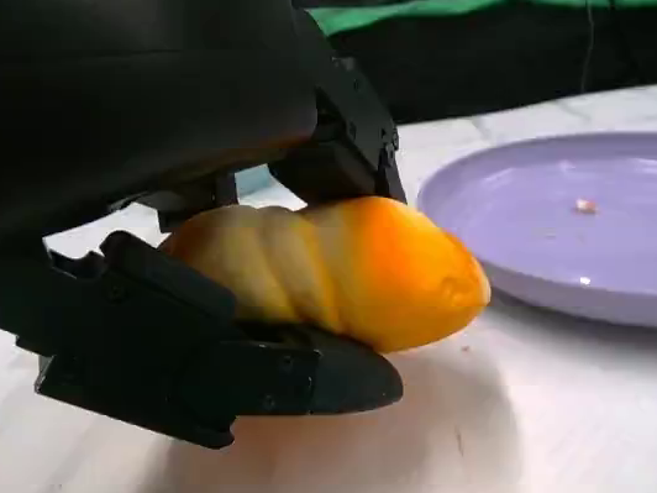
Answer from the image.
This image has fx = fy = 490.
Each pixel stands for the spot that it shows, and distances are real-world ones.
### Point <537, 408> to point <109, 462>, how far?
Roughly 143 mm.

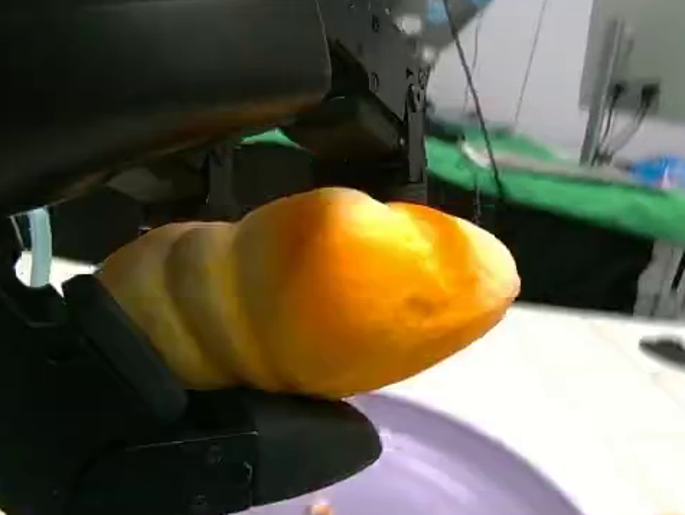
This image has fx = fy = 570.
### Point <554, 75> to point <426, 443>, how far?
Roughly 2052 mm.

